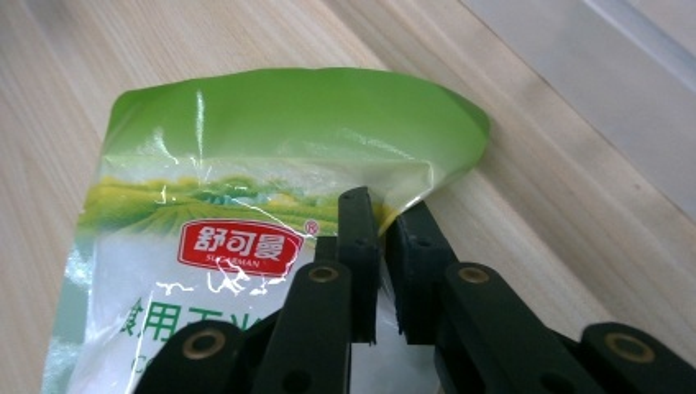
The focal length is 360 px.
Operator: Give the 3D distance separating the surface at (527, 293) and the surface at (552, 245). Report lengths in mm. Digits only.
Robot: 16
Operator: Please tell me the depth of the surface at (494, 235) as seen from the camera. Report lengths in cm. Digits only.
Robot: 10.8
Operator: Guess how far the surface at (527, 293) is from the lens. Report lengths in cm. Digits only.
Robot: 10.3
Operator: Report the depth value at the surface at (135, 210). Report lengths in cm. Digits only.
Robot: 11.2
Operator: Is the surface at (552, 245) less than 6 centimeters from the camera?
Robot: no
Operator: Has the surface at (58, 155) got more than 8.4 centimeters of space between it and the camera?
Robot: yes
